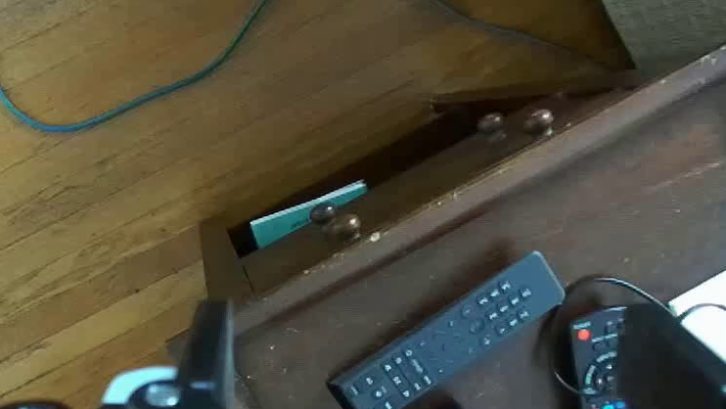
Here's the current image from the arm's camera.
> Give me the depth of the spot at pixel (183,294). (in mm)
1165 millimetres
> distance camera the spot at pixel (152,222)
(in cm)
113.9 centimetres
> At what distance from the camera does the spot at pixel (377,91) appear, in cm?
119.7 centimetres
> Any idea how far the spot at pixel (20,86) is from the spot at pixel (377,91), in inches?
22.2 inches
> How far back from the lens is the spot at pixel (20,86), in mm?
1067 millimetres
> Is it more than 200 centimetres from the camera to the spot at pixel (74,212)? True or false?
false
